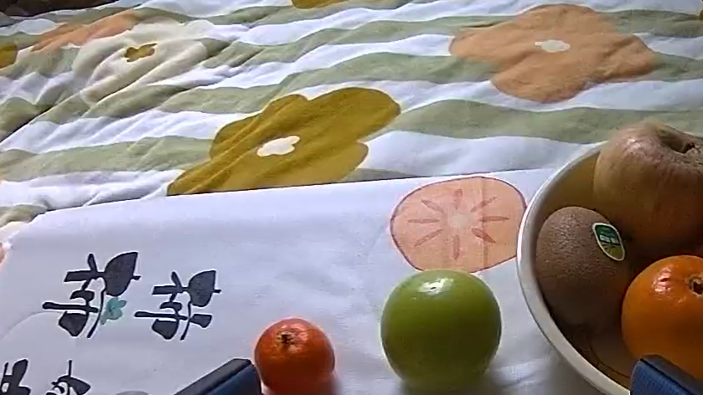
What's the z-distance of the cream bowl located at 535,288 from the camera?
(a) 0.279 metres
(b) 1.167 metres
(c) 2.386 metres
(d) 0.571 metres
a

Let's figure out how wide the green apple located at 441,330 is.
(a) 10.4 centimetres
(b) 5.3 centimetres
b

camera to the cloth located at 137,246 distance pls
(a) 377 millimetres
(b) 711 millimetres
a

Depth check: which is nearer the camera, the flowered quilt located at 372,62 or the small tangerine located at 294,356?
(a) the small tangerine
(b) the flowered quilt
a

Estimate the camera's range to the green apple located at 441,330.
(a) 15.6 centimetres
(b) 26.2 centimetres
b

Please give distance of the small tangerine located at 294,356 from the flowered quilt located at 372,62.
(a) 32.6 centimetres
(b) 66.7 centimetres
b

